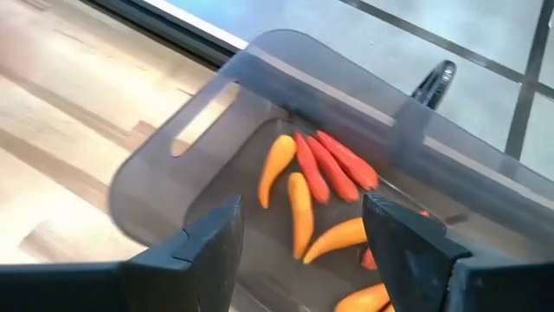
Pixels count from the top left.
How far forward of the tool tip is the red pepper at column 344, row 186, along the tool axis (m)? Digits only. 0.086
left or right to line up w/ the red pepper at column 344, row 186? right
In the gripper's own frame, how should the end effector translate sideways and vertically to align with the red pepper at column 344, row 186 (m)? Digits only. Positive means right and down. 0.035, 0.035
